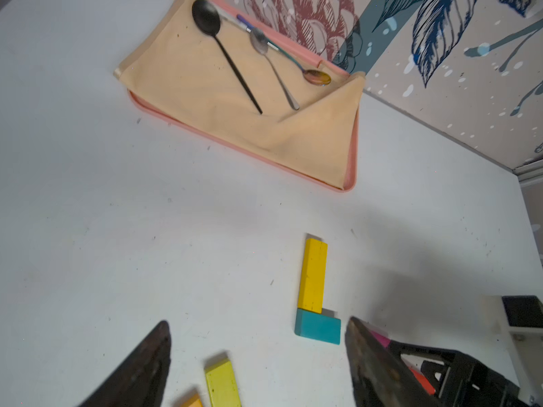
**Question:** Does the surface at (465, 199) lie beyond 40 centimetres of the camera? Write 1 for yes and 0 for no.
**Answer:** 1

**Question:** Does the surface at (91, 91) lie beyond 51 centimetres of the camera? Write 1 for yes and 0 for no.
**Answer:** 0

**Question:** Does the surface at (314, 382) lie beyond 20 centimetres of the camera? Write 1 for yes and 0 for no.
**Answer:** 1

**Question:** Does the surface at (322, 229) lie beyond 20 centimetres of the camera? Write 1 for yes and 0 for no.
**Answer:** 1

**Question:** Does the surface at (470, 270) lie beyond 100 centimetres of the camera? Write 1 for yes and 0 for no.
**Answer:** 0

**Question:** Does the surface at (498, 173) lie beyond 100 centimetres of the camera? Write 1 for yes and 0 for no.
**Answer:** 0

